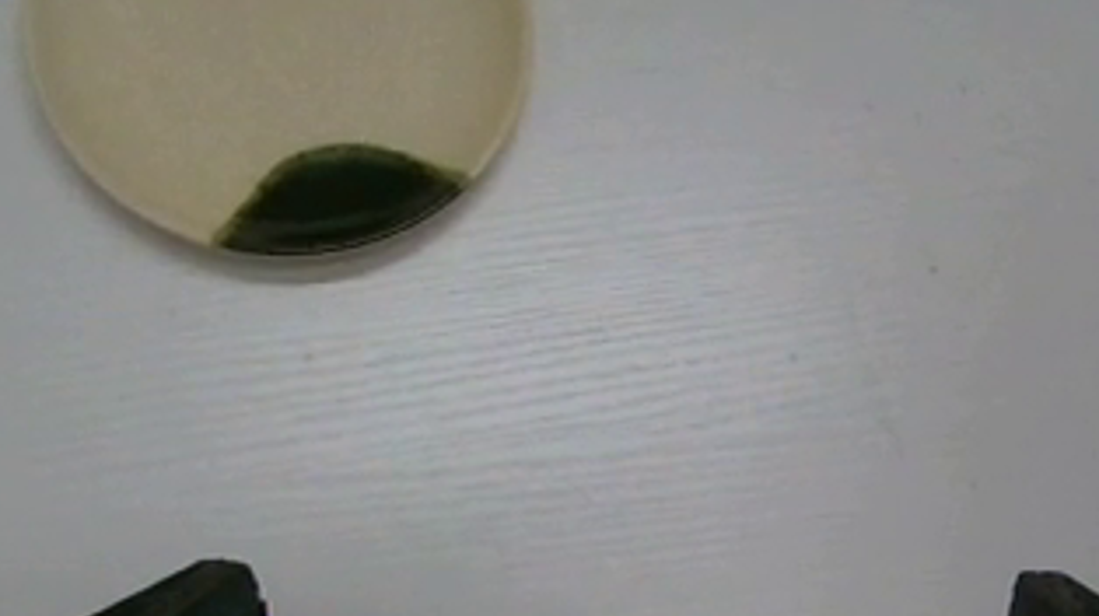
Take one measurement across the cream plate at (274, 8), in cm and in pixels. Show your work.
Physical span ≈ 15.0 cm
Edge pixels: (26, 26), (526, 26)
Span in the image = 526 - 26 = 500 px
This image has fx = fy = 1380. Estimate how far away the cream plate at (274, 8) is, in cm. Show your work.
Depth = focal length * physical span / span in the image = 1380 * 15.0 / 500 = 41.4 cm
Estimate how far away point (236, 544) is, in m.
0.408
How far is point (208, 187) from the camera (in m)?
0.417
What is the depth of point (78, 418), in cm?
40.5
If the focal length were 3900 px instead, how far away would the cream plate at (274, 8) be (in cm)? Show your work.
Depth = focal length * physical span / span in the image = 3900 * 15.0 / 500 = 117.0 cm
